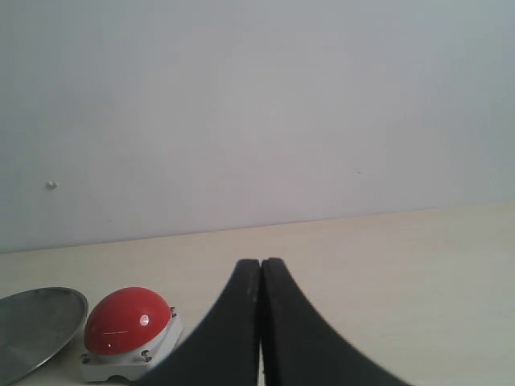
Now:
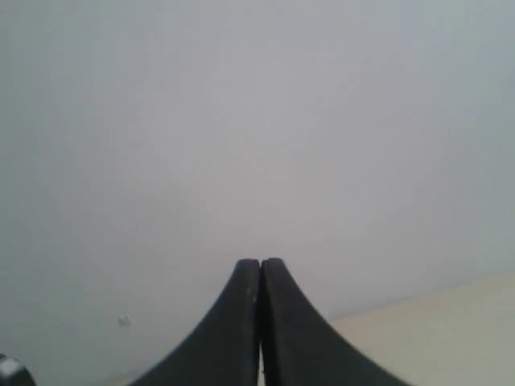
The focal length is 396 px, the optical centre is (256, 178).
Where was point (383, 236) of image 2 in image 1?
[313, 145]
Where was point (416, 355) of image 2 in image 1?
[309, 248]
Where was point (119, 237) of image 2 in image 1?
[49, 68]
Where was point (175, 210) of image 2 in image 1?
[116, 56]
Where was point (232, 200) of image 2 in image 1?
[179, 65]
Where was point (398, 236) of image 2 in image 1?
[327, 149]
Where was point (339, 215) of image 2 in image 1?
[279, 112]
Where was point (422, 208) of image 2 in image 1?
[356, 127]
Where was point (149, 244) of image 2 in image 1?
[79, 86]
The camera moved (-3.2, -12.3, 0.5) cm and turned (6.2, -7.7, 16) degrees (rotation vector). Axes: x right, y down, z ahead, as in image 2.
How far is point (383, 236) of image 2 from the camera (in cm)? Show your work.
Match in image 1: (313, 145)
Lens distortion: small
Corrected for the turn = (313, 145) rotated by (-6.2, 7.7, -16) degrees = (362, 165)
Shift in y = 165 - 236 = -71 px
Pixels from centre = 165 - 178 = -13 px
Depth = (focal length * move down - pixels from centre * move ahead) / shift = (396 * (-12.3) - (-13) * 0.5) / (-71) = (-4870.8 - (-6.5)) / (-71) = -4864.3 / (-71) = 68.5 cm
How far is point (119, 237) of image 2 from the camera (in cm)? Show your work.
Match in image 1: (49, 68)
Lens distortion: small
Corrected for the turn = (49, 68) rotated by (-6.2, 7.7, -16) degrees = (100, 167)
Shift in y = 167 - 237 = -70 px
Pixels from centre = 167 - 178 = -11 px
Depth = (focal length * move down - pixels from centre * move ahead) / shift = (396 * (-12.3) - (-11) * 0.5) / (-70) = (-4870.8 - (-5.5)) / (-70) = -4865.3 / (-70) = 69.5 cm
